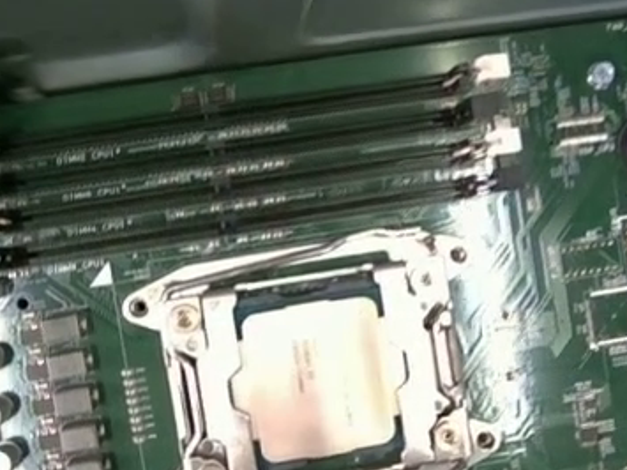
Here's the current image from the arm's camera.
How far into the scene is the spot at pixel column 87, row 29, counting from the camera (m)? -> That's 0.169 meters.
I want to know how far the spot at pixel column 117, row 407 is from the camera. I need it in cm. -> 19.6 centimeters, roughly.
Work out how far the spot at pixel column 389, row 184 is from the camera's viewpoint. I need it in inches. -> It's 8.1 inches away.
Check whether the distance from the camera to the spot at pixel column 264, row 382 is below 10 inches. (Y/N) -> Y.
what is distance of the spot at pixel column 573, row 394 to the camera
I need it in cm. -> 21.2 centimeters, roughly.
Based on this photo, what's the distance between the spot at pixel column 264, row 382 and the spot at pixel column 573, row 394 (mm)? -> About 95 millimeters, straight-line.
